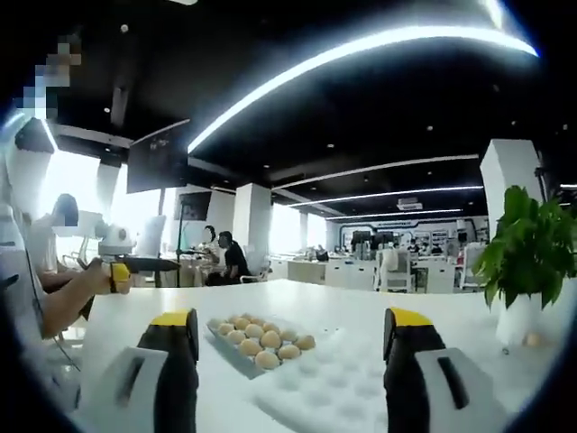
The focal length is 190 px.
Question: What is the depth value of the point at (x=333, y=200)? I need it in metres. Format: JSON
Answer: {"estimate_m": 5.134}

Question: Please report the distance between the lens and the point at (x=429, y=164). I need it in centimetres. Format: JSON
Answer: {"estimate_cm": 305.2}

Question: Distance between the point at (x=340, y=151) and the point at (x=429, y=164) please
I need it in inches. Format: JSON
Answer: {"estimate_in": 79.7}

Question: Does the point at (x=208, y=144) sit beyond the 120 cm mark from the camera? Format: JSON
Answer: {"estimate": true}

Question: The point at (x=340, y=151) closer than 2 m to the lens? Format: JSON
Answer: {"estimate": false}

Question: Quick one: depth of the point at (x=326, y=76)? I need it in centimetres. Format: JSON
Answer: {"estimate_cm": 167.2}

